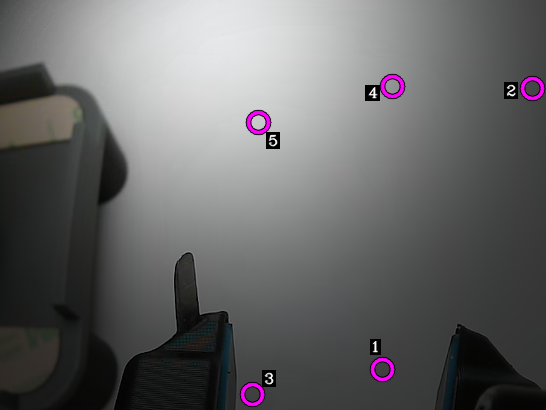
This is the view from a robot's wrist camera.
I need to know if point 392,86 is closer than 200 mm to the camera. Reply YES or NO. NO
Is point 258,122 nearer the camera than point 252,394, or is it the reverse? point 252,394
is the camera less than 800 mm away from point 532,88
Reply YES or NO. YES
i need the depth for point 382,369 253 mm
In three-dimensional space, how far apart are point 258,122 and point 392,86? 79 mm
